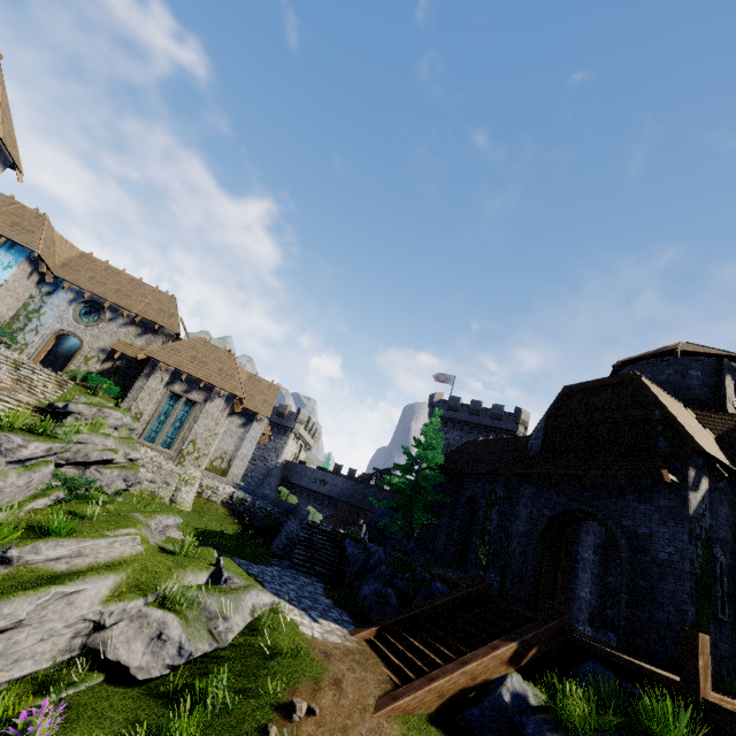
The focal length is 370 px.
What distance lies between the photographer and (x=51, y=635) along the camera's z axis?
6.75 m

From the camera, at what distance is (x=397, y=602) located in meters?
12.0

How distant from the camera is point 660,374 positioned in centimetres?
1633

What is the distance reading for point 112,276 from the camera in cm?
2820

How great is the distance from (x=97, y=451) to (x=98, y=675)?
11652mm

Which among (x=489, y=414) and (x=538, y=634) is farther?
(x=489, y=414)

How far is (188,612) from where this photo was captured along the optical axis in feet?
26.9

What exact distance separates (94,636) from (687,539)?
1454 centimetres

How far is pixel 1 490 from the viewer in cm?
800

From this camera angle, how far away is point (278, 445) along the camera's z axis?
49.2 metres

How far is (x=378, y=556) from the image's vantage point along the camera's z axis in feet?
51.2

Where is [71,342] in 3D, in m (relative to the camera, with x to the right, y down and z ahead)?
(-23.94, -2.09, 29.75)

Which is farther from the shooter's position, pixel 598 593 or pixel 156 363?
pixel 156 363

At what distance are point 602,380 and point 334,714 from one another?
46.4ft

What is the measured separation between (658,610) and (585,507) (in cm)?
330

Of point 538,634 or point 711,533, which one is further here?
point 711,533

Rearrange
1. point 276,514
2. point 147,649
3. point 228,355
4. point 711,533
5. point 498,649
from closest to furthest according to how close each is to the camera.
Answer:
point 147,649, point 498,649, point 711,533, point 276,514, point 228,355

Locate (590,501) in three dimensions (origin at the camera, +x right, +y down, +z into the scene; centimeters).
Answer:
(786, 473, 1299)

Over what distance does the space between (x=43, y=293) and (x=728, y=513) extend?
1483 inches

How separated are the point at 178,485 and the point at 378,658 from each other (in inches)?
727

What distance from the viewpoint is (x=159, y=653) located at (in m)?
7.43

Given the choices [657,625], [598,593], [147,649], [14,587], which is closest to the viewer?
[14,587]

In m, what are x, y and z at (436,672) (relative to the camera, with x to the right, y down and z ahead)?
(1.51, 6.73, 8.14)
